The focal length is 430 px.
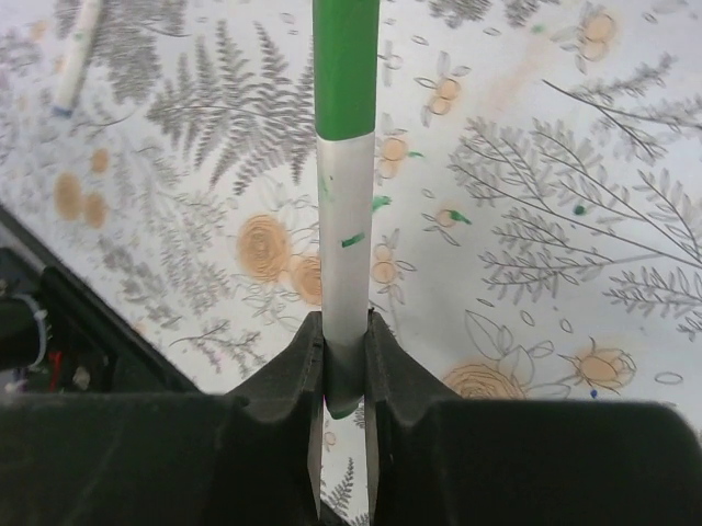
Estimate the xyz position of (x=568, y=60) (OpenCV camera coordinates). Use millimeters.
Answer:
(86, -82, 170)

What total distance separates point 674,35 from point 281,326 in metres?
0.22

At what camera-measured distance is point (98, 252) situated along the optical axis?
0.34 metres

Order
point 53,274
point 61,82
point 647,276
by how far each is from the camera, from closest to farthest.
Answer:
point 647,276
point 61,82
point 53,274

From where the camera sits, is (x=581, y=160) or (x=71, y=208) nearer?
(x=581, y=160)

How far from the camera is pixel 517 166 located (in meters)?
0.18

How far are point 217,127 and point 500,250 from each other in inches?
7.26

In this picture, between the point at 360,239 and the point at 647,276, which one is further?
the point at 647,276

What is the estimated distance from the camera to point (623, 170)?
0.538 feet

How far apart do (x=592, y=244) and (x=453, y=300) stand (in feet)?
0.20

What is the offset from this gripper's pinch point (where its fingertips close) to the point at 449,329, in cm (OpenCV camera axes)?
(4.8, 1.0, 5.4)

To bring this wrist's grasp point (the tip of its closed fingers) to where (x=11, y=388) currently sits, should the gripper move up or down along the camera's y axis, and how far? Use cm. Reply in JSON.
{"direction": "down", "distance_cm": 10.4}

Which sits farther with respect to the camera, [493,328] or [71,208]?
[71,208]

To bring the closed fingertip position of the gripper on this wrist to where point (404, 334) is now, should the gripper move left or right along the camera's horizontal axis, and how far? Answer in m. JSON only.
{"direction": "right", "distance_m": 0.028}

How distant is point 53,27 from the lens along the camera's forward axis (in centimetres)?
34.5

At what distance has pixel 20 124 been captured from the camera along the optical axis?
0.39 metres

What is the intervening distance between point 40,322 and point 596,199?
42.1cm

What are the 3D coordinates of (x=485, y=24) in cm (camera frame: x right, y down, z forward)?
(5.8, -10.5, 18.4)

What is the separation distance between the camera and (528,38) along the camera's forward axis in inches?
6.94

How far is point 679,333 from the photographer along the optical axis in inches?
6.29

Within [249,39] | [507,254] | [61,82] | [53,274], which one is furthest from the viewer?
[53,274]

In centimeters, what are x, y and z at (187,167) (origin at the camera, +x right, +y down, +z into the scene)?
(-10.8, -6.6, 28.2)

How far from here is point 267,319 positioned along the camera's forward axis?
10.20 inches

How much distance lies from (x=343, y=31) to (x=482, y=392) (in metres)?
0.17

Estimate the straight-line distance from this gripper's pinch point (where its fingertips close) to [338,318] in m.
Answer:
0.04

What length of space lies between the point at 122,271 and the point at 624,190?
32.5cm

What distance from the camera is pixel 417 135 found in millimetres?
203
